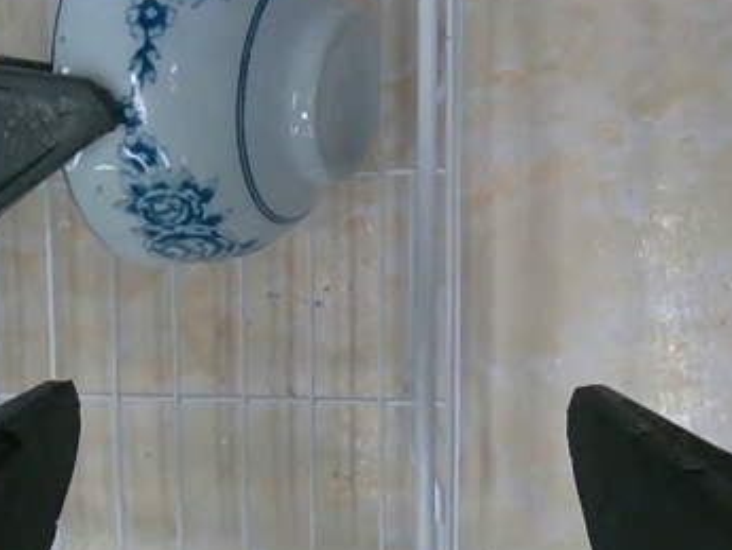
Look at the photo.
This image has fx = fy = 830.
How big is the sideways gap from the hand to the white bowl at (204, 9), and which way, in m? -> Estimate: 0.030 metres left.
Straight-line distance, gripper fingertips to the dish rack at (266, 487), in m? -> Close to 0.232 metres.
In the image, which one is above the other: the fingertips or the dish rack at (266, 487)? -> In the image, the fingertips are above the dish rack at (266, 487).
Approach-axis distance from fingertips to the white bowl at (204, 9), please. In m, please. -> Approximately 0.100 metres.
